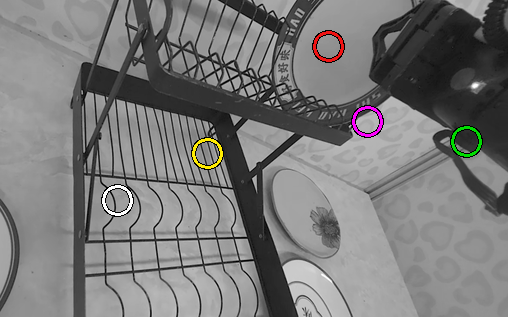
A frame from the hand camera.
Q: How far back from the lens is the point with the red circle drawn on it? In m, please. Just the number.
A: 0.360
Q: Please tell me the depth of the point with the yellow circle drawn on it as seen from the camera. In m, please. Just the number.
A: 0.571
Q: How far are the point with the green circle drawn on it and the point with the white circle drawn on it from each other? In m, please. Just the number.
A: 0.377
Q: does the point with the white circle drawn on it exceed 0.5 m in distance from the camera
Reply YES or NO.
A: NO.
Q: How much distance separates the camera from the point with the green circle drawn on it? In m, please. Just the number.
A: 0.228
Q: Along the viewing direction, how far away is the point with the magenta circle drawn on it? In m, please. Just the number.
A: 0.791
